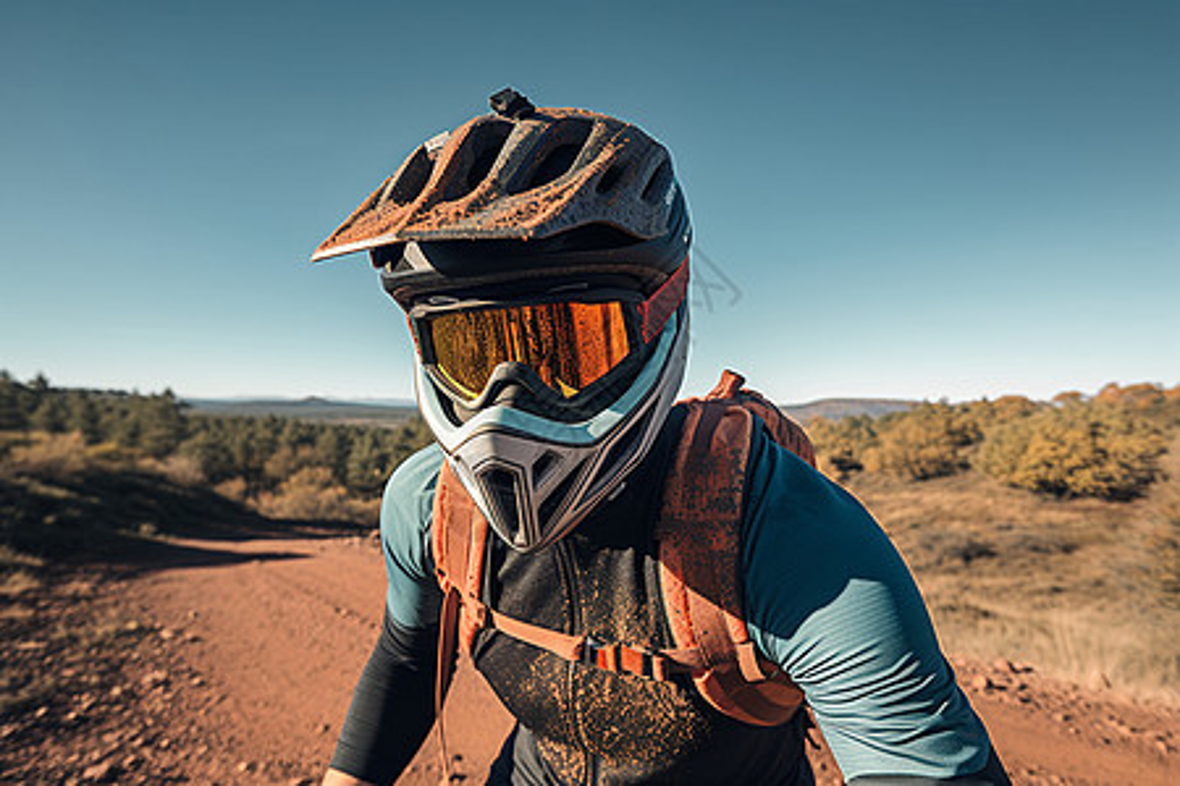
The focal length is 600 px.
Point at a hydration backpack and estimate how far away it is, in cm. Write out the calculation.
Pixel: (680, 567)
Edge pixels: (441, 624), (814, 465)
Size in the image = sqrt((814 - 441)^2 + (624 - 465)^2) = 405 px
True size: about 29.9 cm
Depth = focal length * true size / size in the image = 600 * 29.9 / 405 = 44.3 cm
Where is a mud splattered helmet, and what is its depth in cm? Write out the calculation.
Pixel: (538, 305)
Edge pixels: (507, 90), (559, 535)
Size in the image = sqrt((559 - 507)^2 + (535 - 90)^2) = 448 px
True size: about 35.5 cm
Depth = focal length * true size / size in the image = 600 * 35.5 / 448 = 47.5 cm
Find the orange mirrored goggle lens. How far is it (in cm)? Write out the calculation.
Pixel: (531, 344)
Edge pixels: (433, 347), (630, 341)
Size in the image = sqrt((630 - 433)^2 + (347 - 341)^2) = 197 px
True size: about 15.8 cm
Depth = focal length * true size / size in the image = 600 * 15.8 / 197 = 48.1 cm
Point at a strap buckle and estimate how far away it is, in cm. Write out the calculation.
Pixel: (625, 658)
Edge pixels: (583, 651), (667, 669)
Size in the image = sqrt((667 - 583)^2 + (669 - 651)^2) = 86 px
True size: about 6.5 cm
Depth = focal length * true size / size in the image = 600 * 6.5 / 86 = 45.3 cm
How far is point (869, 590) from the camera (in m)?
0.38
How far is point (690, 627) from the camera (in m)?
0.43
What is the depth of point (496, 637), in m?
0.52
